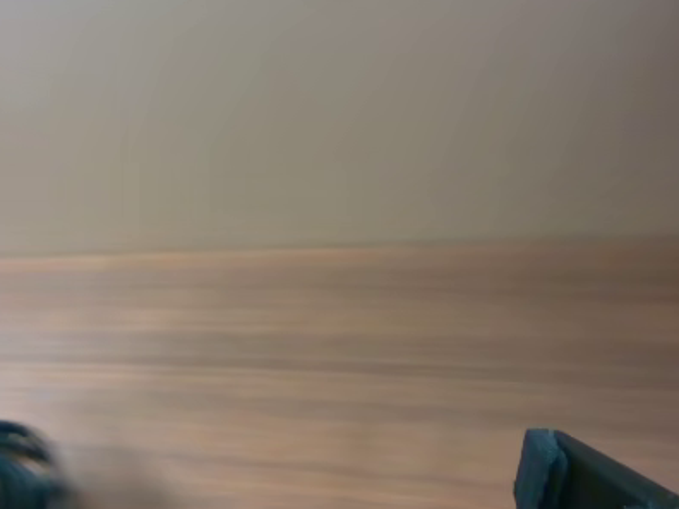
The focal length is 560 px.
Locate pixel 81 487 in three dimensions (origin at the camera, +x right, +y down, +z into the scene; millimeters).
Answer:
(-163, 147, 332)

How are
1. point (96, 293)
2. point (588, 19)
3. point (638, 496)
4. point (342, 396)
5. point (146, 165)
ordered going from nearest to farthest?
point (638, 496) → point (342, 396) → point (588, 19) → point (96, 293) → point (146, 165)

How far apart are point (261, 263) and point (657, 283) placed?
372 mm

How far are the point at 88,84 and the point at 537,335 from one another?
519mm

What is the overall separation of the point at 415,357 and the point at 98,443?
24.1 cm

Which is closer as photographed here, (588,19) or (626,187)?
(588,19)

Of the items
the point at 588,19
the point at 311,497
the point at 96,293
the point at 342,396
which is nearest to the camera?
the point at 311,497

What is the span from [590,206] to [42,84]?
610 mm

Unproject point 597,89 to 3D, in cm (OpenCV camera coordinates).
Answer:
(24.0, -15.5, 55.7)

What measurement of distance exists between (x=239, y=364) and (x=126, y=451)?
0.372 ft

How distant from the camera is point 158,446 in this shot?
0.362 meters

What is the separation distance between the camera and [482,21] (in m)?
0.539

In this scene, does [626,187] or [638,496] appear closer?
[638,496]

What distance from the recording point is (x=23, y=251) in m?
0.687

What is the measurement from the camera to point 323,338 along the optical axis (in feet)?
1.541

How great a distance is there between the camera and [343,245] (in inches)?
25.17

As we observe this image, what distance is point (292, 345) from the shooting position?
0.464 metres

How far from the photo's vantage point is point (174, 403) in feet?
1.315

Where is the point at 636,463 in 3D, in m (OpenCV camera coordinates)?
(0.165, 0.118, 0.337)

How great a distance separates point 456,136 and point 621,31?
0.165m

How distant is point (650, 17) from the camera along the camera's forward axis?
0.529 metres

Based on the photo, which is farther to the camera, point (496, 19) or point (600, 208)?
point (600, 208)

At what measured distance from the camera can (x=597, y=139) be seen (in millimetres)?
576
